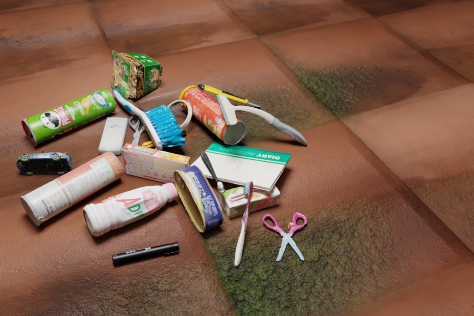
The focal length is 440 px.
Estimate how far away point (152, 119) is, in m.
1.111
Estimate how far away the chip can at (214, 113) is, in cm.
113.7
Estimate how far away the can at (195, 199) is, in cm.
92.6
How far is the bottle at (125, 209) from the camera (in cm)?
92.3
